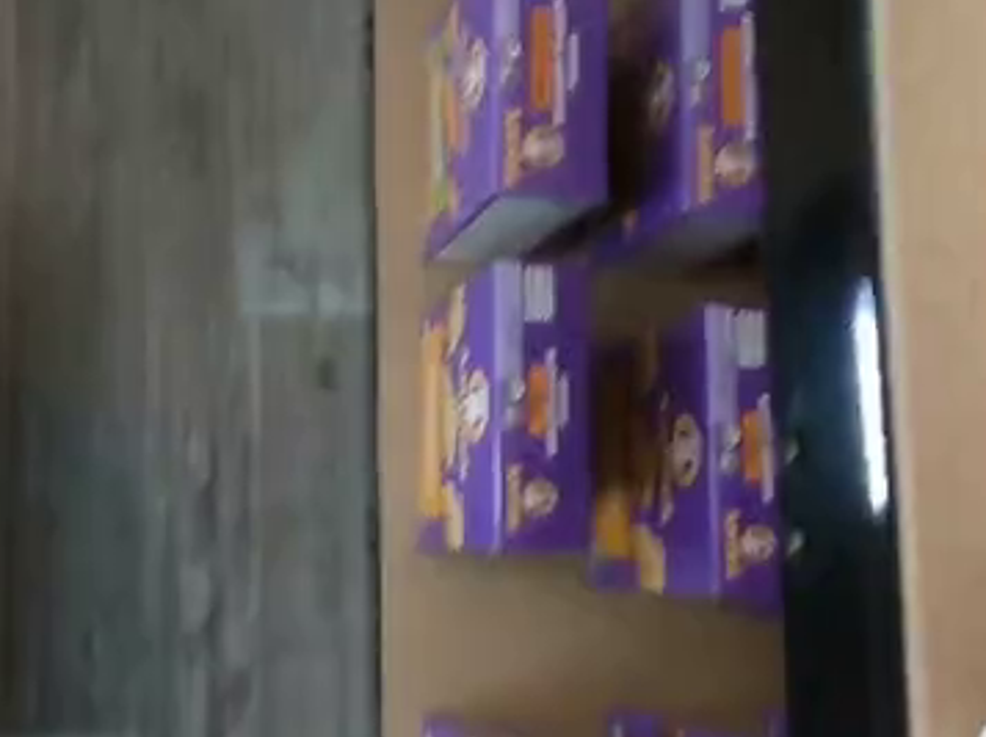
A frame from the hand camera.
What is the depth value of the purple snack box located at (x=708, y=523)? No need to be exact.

80 cm

